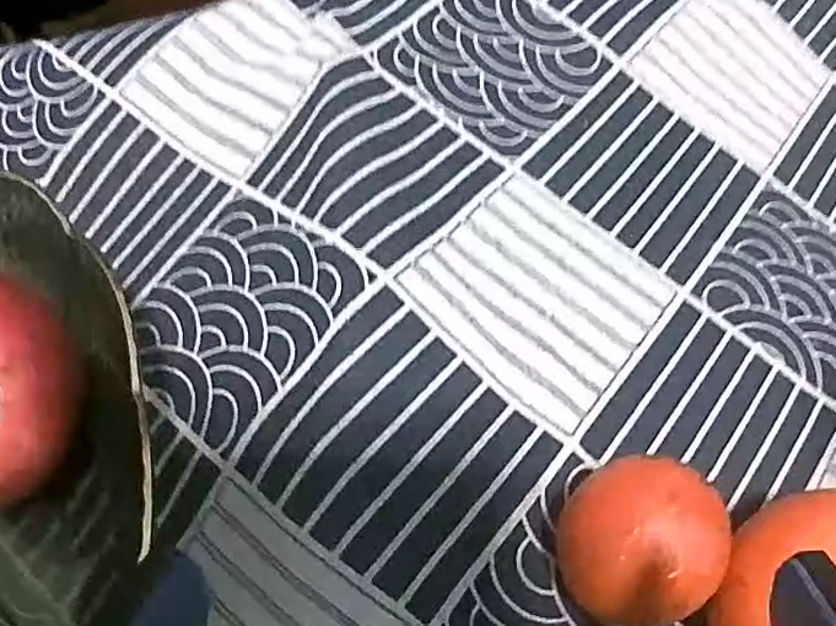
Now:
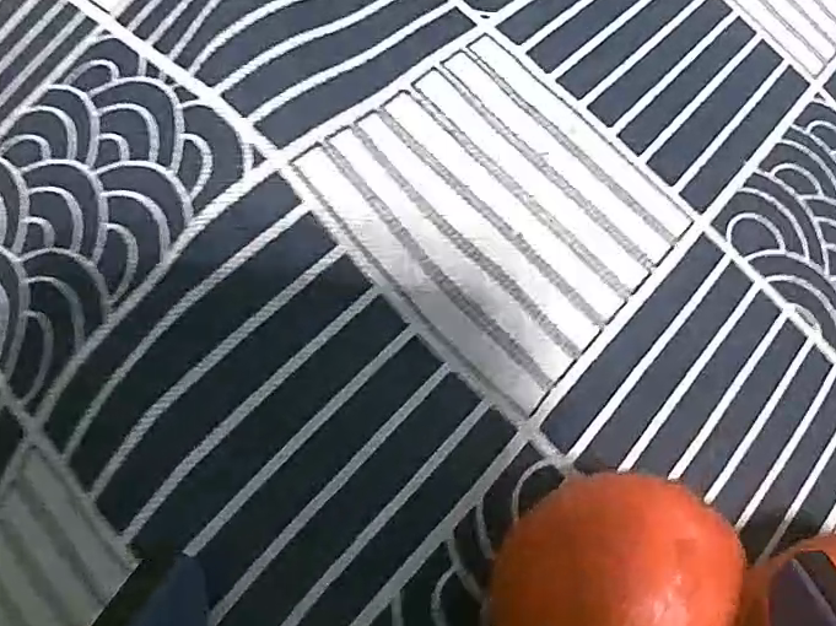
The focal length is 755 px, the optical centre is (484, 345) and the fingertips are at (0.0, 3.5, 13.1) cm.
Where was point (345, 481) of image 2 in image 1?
[450, 485]
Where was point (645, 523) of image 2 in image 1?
[658, 500]
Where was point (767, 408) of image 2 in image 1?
[745, 418]
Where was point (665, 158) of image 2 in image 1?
[652, 248]
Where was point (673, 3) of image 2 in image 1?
[649, 129]
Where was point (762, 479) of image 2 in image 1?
[747, 469]
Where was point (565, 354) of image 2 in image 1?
[591, 393]
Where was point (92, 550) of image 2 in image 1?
[279, 543]
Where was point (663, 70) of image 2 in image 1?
[646, 183]
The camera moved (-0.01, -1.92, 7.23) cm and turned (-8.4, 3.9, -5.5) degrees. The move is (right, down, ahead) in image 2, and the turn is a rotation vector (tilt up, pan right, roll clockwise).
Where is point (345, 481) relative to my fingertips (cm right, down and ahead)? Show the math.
In image 1: (450, 485)
Lens distortion: small
Without the rotation = (450, 485) rotated by (8.4, -3.9, 5.5) degrees = (391, 367)
Parallax in y = 367 - 481 = -114 px
Pixels from centre = 367 - 345 = 22 px
Depth = (focal length * move down - pixels from centre * move ahead) / parallax = (755 * (-1.92) - 22 * 7.23) / (-114) = (-1449.6 - 159.06) / (-114) = -1608.66 / (-114) = 14.1 cm
Right of the camera = (x - centre x) * depth / focal length = (345 - 484) * 14.1 / 755 = -2.6 cm
Down from the camera = (y - centre y) * depth / focal length = (481 - 345) * 14.1 / 755 = 2.5 cm
Offset = (right, down, depth) - fingertips = (-2.6, 2.5, 14.1) - (0.0, 3.5, 13.1) = (-2.6, -1.0, 1.0) cm
Is that point where the fingertips would close? maybe
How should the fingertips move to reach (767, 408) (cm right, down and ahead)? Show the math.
In image 1: (745, 418)
Lens distortion: small
Without the rotation = (745, 418) rotated by (8.4, -3.9, 5.5) degrees = (685, 328)
Parallax in x = 685 - 767 = -82 px
Pixels from centre = 685 - 484 = 201 px
Depth = (focal length * move right - pixels from centre * move ahead) / parallax = (755 * (-0.01) - 201 * 7.23) / (-82) = (-7.55 - 1453.23) / (-82) = -1460.78 / (-82) = 17.8 cm
Right of the camera: about 7.0 cm
Down from the camera: about 1.6 cm
Offset = (right, down, depth) - fingertips = (7.0, 1.6, 17.8) - (0.0, 3.5, 13.1) = (7.0, -1.9, 4.7) cm
Is that point where the fingertips would close? no
